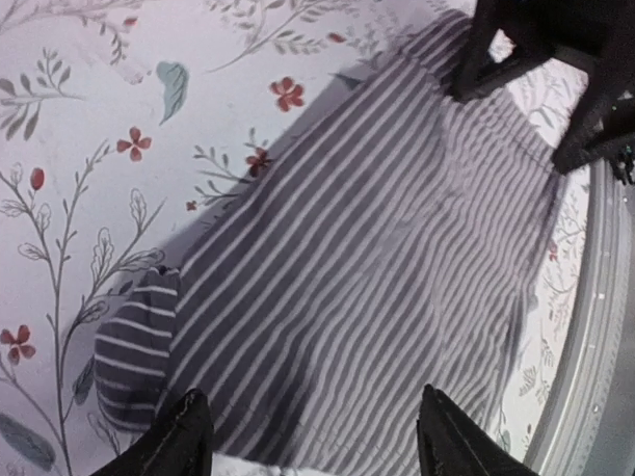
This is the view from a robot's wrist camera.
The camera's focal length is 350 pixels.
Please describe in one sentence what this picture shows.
A dark cloth with thin light stripes lies partly folded on a pale, floral-patterned surface, with dark gripper parts visible at the edges of the view.
Tell me the distance between the camera and the surface at (69, 389). Tell me briefly.
Depth: 0.094 m.
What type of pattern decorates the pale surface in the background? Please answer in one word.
Floral
Is the striped cloth at (360, 264) out past 0.34 m from the camera? True or false?
false
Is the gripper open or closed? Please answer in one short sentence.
The gripper is open.
